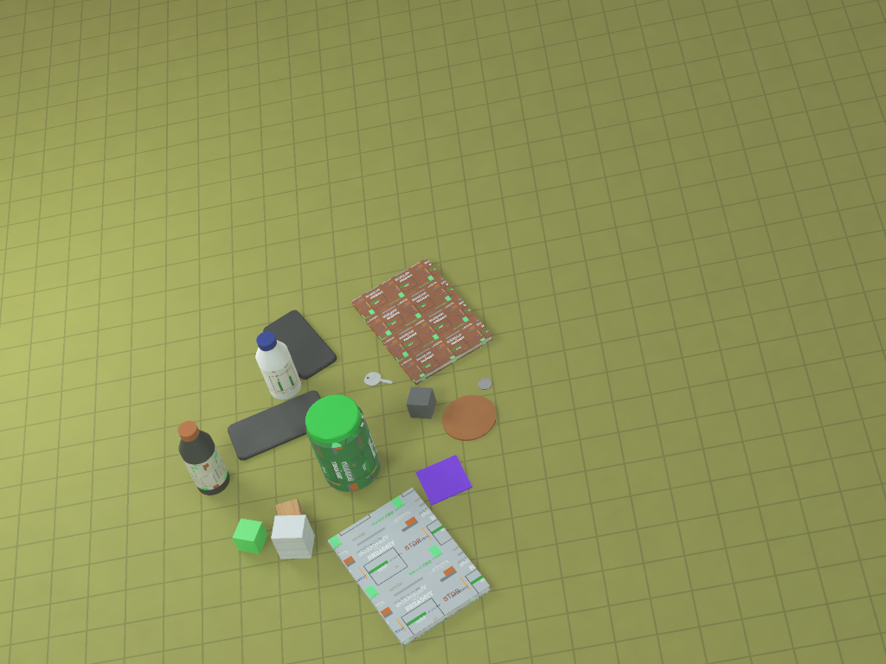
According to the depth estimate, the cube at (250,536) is 9.3 ft from the camera.
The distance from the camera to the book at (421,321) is 10.1 ft.
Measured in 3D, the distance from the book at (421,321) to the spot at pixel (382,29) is 2.5 ft.
